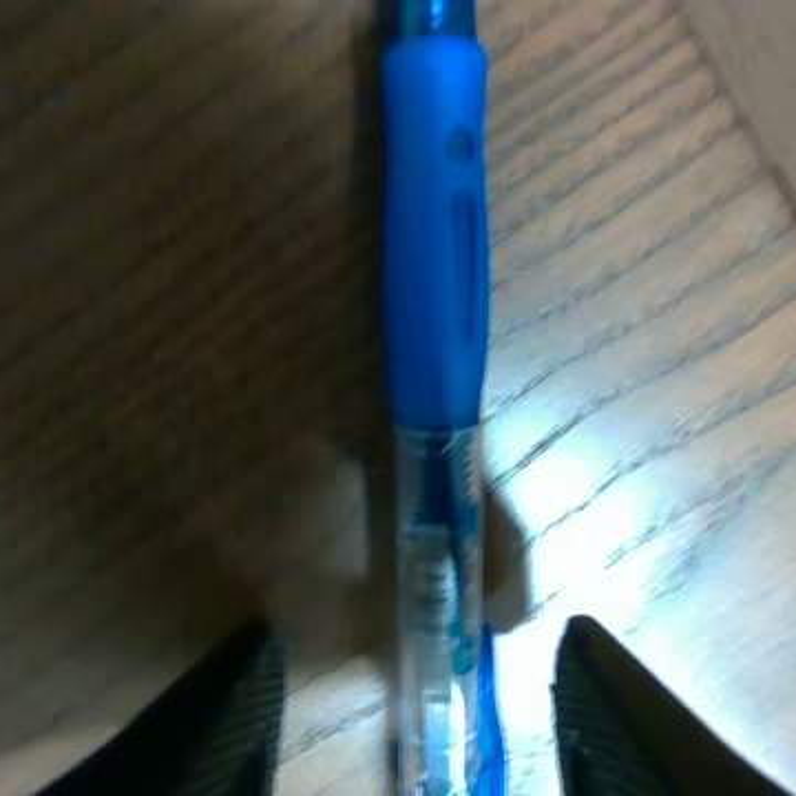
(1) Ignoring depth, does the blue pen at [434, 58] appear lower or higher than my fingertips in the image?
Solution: In the image, the blue pen at [434, 58] appears higher than the fingertips.
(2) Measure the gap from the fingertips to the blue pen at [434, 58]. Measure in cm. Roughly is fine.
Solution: About 7cm straight-line.
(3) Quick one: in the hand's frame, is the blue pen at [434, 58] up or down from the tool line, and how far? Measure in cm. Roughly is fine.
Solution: It's 7cm up in the gripper's frame.
